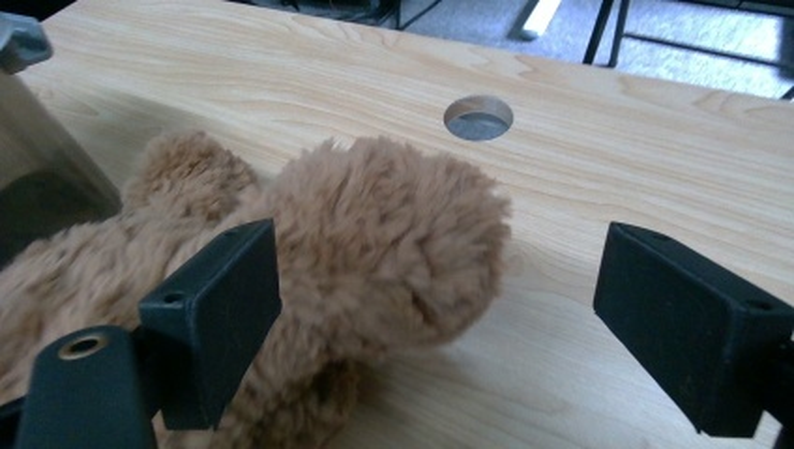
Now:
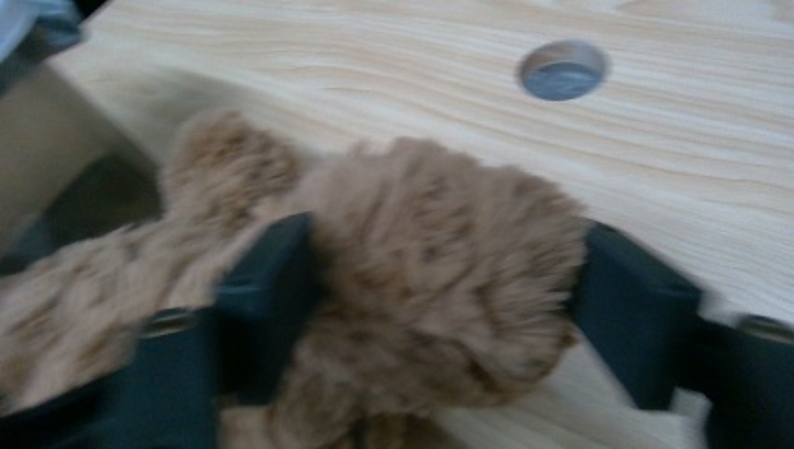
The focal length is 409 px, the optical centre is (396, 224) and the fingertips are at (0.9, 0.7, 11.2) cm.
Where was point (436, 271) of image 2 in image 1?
[386, 230]
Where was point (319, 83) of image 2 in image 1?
[270, 115]
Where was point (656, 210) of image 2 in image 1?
[549, 225]
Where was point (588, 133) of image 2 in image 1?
[499, 167]
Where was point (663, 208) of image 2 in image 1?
[554, 224]
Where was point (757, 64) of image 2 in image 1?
[614, 124]
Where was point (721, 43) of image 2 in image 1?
[591, 107]
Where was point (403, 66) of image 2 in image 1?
[347, 106]
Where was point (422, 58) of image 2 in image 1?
[363, 101]
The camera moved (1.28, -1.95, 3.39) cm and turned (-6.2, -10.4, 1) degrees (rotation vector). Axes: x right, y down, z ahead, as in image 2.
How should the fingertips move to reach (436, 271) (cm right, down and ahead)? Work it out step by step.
In image 1: (386, 230)
Lens distortion: small
Without the rotation = (386, 230) rotated by (6.2, 10.4, -1) degrees = (461, 185)
Parallax in y = 185 - 271 = -86 px
Pixels from centre = 185 - 224 = -39 px
Depth = (focal length × move down - pixels from centre × move ahead) / parallax = (409 × (-1.95) - (-39) × 3.39) / (-86) = (-797.55 - (-132.21)) / (-86) = -665.34 / (-86) = 7.7 cm
Right of the camera = (x - centre x) × depth / focal length = (436 - 396) × 7.7 / 409 = 0.8 cm
Down from the camera = (y - centre y) × depth / focal length = (271 - 224) × 7.7 / 409 = 0.9 cm
Offset = (right, down, depth) - fingertips = (0.8, 0.9, 7.7) - (0.9, 0.7, 11.2) = (-0.1, 0.2, -3.5) cm
Between the fingers? maybe
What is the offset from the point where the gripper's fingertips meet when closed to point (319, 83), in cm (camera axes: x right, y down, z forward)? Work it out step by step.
In image 1: (270, 115)
Lens distortion: small
Without the rotation = (270, 115) rotated by (6.2, 10.4, -1) degrees = (343, 73)
Parallax in x = 343 - 319 = 24 px
Pixels from centre = 343 - 396 = -53 px
Depth = (focal length × move right - pixels from centre × move ahead) / parallax = (409 × 1.28 - (-53) × 3.39) / 24 = (523.52 - (-179.67)) / 24 = 703.19 / 24 = 29.3 cm
Right of the camera = (x - centre x) × depth / focal length = (319 - 396) × 29.3 / 409 = -5.5 cm
Down from the camera = (y - centre y) × depth / focal length = (83 - 224) × 29.3 / 409 = -10.1 cm
Offset = (right, down, depth) - fingertips = (-5.5, -10.1, 29.3) - (0.9, 0.7, 11.2) = (-6.4, -10.8, 18.1) cm
Between the fingers? no
